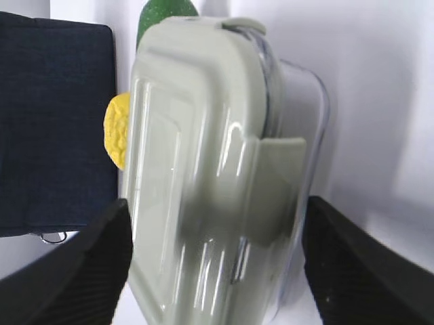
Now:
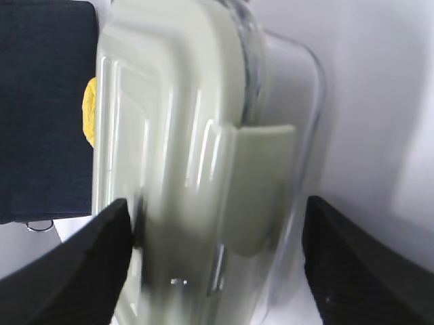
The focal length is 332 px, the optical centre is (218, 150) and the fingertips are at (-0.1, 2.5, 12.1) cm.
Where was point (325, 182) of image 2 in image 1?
[330, 187]
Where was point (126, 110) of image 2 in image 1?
[157, 125]
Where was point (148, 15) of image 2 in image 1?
[180, 43]
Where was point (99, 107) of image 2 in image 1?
[131, 123]
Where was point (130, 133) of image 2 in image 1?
[162, 143]
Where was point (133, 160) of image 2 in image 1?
[164, 167]
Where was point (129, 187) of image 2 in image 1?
[158, 191]
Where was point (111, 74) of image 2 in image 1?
[144, 95]
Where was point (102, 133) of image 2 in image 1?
[132, 146]
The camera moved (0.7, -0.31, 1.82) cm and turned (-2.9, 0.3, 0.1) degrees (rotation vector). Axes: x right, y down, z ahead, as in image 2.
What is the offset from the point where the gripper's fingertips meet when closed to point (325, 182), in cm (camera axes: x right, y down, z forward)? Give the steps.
Match in image 1: (330, 187)
Lens distortion: small
Corrected for the turn = (330, 187) rotated by (2.9, -0.3, -0.1) degrees = (328, 170)
Shift in y = 170 - 182 = -12 px
Pixels from centre = 170 - 150 = 20 px
Depth = (focal length · move down - pixels from centre · move ahead) / shift = (332 · (-0.31) - 20 · 1.82) / (-12) = (-102.92 - 36.4) / (-12) = -139.32 / (-12) = 11.6 cm
Right of the camera = (x - centre x) · depth / focal length = (325 - 218) · 11.6 / 332 = 3.7 cm
Down from the camera = (y - centre y) · depth / focal length = (182 - 150) · 11.6 / 332 = 1.1 cm
From the fingertips = (right, down, depth) - fingertips = (3.7, 1.1, 11.6) - (-0.1, 2.5, 12.1) = (3.8, -1.4, -0.5) cm
Between the fingers? maybe
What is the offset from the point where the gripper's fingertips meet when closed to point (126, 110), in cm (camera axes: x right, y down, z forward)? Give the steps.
Match in image 1: (157, 125)
Lens distortion: small
Corrected for the turn = (157, 125) rotated by (2.9, -0.3, -0.1) degrees = (155, 108)
Shift in x = 155 - 126 = 29 px
Pixels from centre = 155 - 218 = -63 px
Depth = (focal length · move right - pixels from centre · move ahead) / shift = (332 · 0.7 - (-63) · 1.82) / 29 = (232.4 - (-114.66)) / 29 = 347.06 / 29 = 12.0 cm
Right of the camera = (x - centre x) · depth / focal length = (126 - 218) · 12.0 / 332 = -3.3 cm
Down from the camera = (y - centre y) · depth / focal length = (110 - 150) · 12.0 / 332 = -1.4 cm
From the fingertips = (right, down, depth) - fingertips = (-3.3, -1.4, 12.0) - (-0.1, 2.5, 12.1) = (-3.2, -3.9, -0.1) cm
Between the fingers? no
